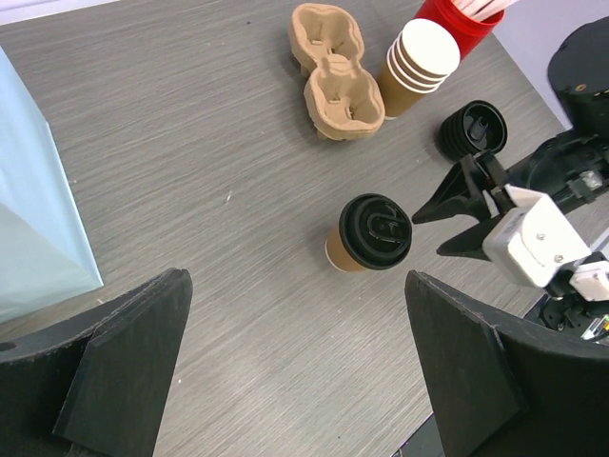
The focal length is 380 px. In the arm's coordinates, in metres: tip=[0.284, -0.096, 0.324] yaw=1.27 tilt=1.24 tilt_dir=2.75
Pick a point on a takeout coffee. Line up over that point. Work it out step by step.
Takeout coffee: at (373, 231)
Spot straight below the gripper: (224, 336)
Gap right in the picture ~ 0.143 m
Gap up in the picture ~ 0.105 m
Picture right, in the arm's axes = (cos(yaw), sin(yaw)) = (cos(1.27), sin(1.27)) = (0.296, 0.955)
Picture up, in the arm's axes = (-sin(yaw), cos(yaw)) = (-0.955, 0.296)
Move = gap right * picture right + gap up * picture up = 0.143 * (0.296, 0.955) + 0.105 * (-0.955, 0.296) = (-0.058, 0.168) m
Target = tip + move = (0.284, -0.096) + (-0.058, 0.168) = (0.226, 0.072) m
Length of the move = sqrt((-0.058)**2 + 0.168**2) = 0.178 m
Already lined up (within 0.02 m)? 0.178 >= 0.02, so no
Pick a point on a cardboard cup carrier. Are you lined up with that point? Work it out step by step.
Cardboard cup carrier: at (335, 66)
Spot straight below the gripper: (224, 336)
Gap right in the picture ~ 0.119 m
Gap up in the picture ~ 0.359 m
Picture right, in the arm's axes = (cos(yaw), sin(yaw)) = (cos(1.27), sin(1.27)) = (0.296, 0.955)
Picture up, in the arm's axes = (-sin(yaw), cos(yaw)) = (-0.955, 0.296)
Move = gap right * picture right + gap up * picture up = 0.119 * (0.296, 0.955) + 0.359 * (-0.955, 0.296) = (-0.308, 0.220) m
Target = tip + move = (0.284, -0.096) + (-0.308, 0.220) = (-0.024, 0.124) m
Length of the move = sqrt((-0.308)**2 + 0.220**2) = 0.379 m
Lined up (within 0.02 m)? 0.379 >= 0.02, so no
